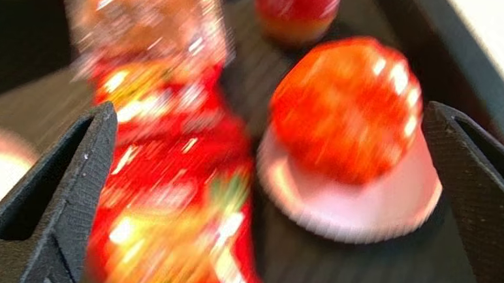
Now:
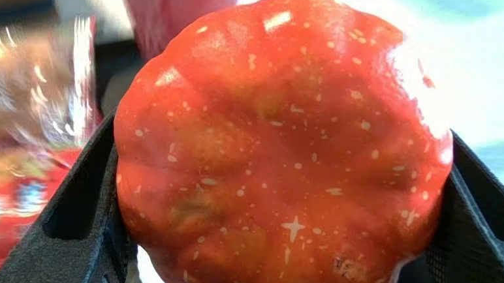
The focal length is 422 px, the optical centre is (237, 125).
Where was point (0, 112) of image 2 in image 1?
[142, 27]
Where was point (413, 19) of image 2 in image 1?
out of view
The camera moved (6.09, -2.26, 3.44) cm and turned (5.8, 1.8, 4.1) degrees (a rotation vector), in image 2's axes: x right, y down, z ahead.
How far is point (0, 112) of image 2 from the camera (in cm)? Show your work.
Match in image 1: (142, 27)
Lens distortion: small
With the camera's turn undone = (142, 27) rotated by (-5.8, -1.8, -4.1) degrees = (125, 78)
Disparity in x = 125 − 0 = 125 px
Pixels from centre = 125 − 237 = -112 px
Depth = (focal length × move right − pixels from centre × move ahead) ÷ disparity = (422 × 6.09 − (-112) × 3.44) ÷ 125 = (2569.98 − (-385.28)) ÷ 125 = 2955.26 ÷ 125 = 23.6 cm
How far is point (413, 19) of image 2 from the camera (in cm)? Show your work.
Match in image 1: out of view, so can't triangulate
Depth ≈ 36.6 cm
